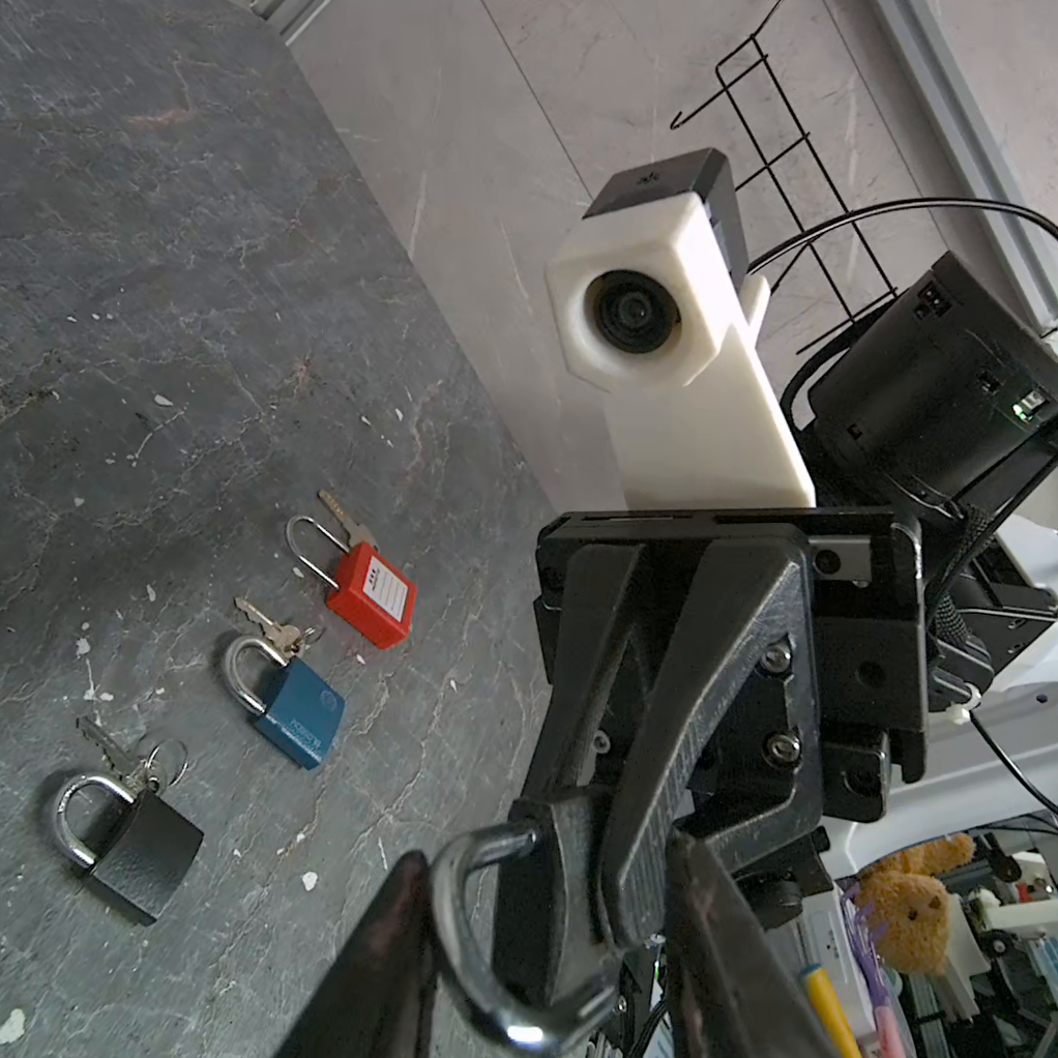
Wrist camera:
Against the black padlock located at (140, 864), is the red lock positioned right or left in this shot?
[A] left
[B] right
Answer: [B] right
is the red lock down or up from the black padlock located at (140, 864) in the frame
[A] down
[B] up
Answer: [B] up
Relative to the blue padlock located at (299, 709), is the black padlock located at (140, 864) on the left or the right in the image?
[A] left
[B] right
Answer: [A] left
